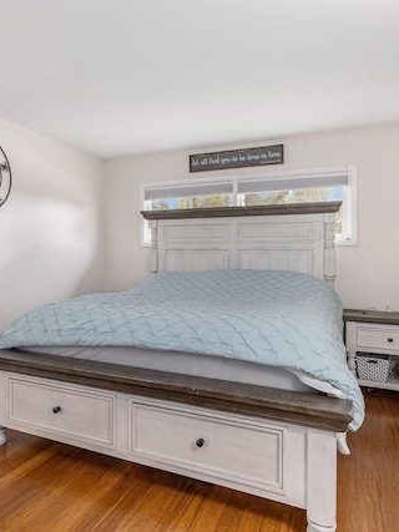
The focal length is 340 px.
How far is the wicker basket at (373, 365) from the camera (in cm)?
269.5
